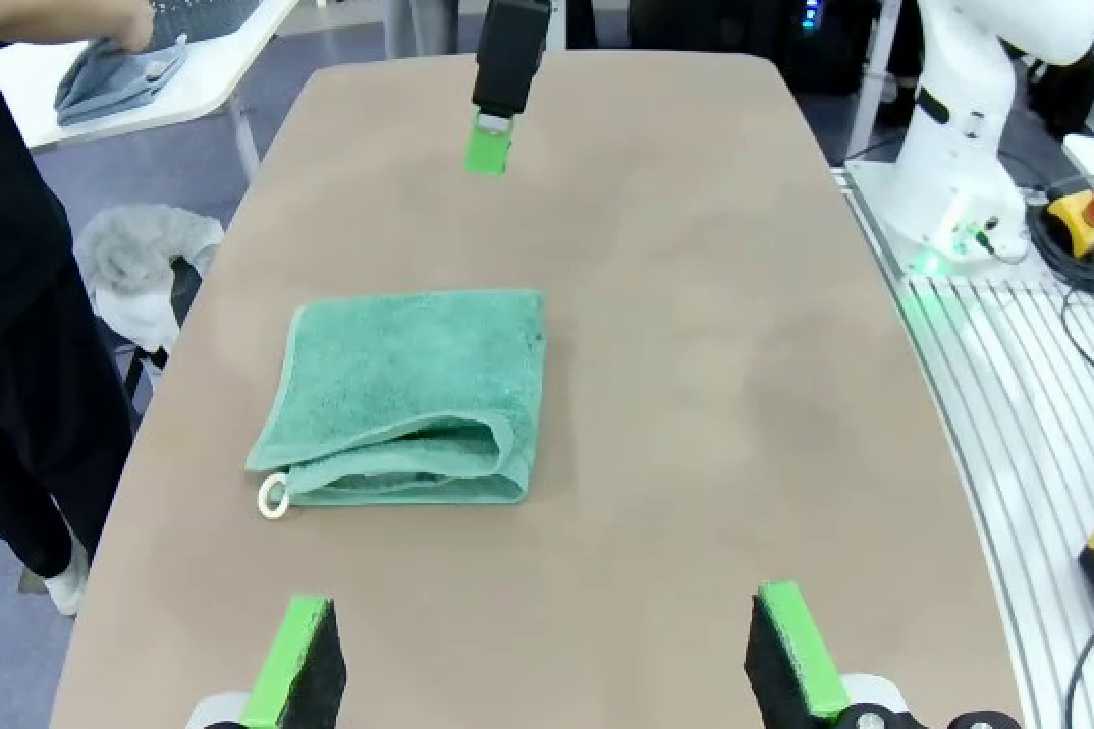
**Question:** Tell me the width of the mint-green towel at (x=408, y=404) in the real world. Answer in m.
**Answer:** 0.192

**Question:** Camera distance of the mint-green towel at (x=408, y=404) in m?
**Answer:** 0.511

